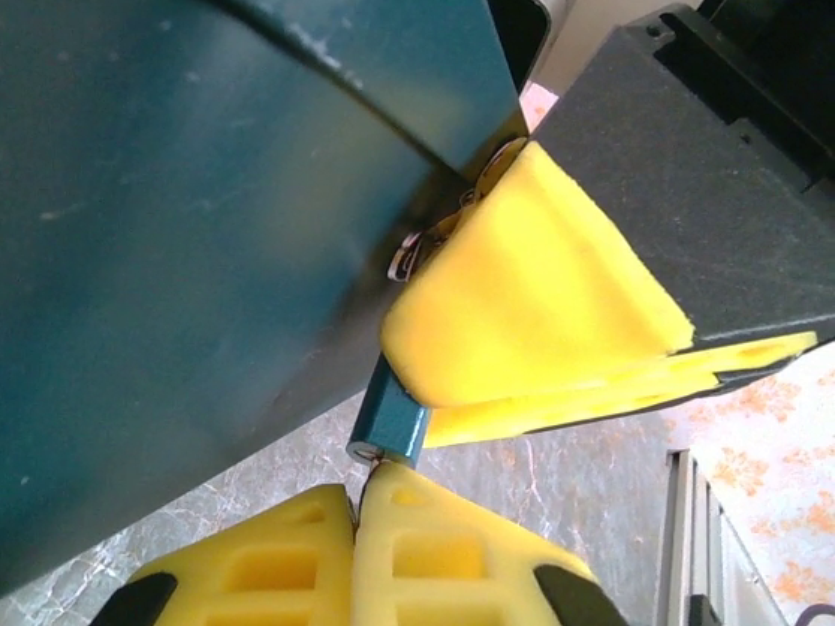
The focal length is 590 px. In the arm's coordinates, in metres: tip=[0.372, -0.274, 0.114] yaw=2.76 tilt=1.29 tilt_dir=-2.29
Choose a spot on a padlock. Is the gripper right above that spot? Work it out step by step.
Padlock: at (382, 427)
Spot straight below the gripper: (63, 590)
Gap right in the image: about -0.001 m
Gap up in the image: about 0.009 m
Image right, in the arm's axes = (cos(yaw), sin(yaw)) = (cos(2.76), sin(2.76)) = (-0.928, 0.372)
Image up, in the arm's axes = (-sin(yaw), cos(yaw)) = (-0.372, -0.928)
Move = gap right * image right + gap up * image up = -0.001 * (-0.928, 0.372) + 0.009 * (-0.372, -0.928) = (-0.002, -0.009) m
New position = tip + move = (0.372, -0.274) + (-0.002, -0.009) = (0.370, -0.283) m
Length of the move = sqrt((-0.002)^2 + (-0.009)^2) = 0.009 m
Lined up (within 0.02 m)? 0.009 < 0.02, so yes
